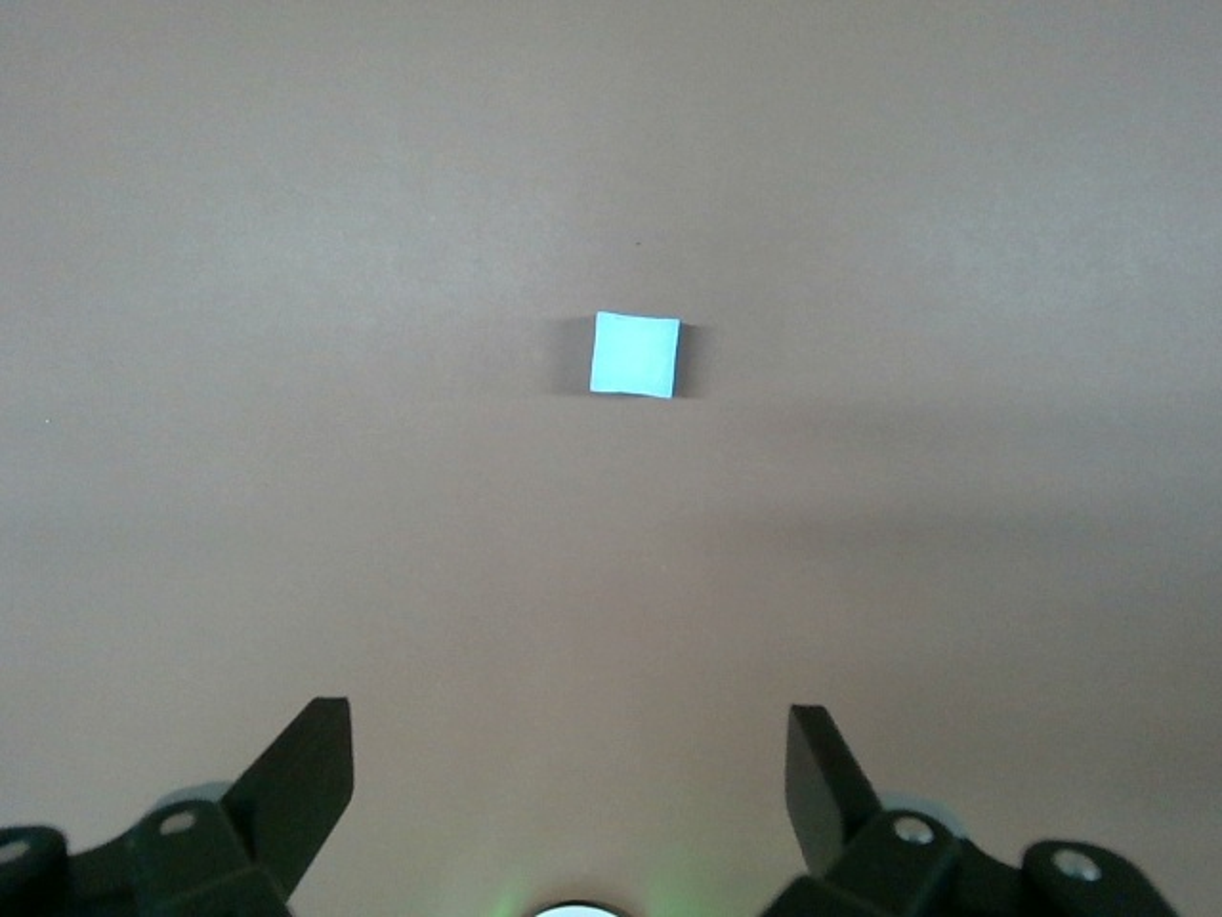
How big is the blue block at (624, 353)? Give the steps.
True span: about 5.9 cm
Edge pixels: (595, 351), (675, 358)
Apparent span = sqrt((675 - 595)^2 + (358 - 351)^2) = 80 px
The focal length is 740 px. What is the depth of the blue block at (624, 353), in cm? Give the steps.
Distance from the camera = focal length * true span / apparent span = 740 * 5.9 / 80 = 54.6 cm
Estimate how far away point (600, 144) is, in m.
0.58
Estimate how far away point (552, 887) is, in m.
0.69
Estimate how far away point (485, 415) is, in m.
0.61
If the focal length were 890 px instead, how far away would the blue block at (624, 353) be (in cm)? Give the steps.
Distance from the camera = focal length * true span / apparent span = 890 * 5.9 / 80 = 65.6 cm
